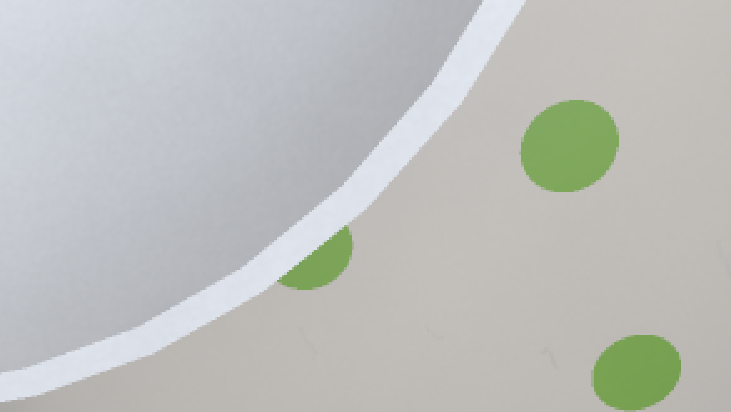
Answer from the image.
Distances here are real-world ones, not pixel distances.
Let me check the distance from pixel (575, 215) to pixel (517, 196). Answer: 8 millimeters.
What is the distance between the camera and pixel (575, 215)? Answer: 130 millimeters.
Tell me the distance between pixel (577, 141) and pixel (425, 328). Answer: 29 millimeters.
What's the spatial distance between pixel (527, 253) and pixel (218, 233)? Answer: 50 millimeters.
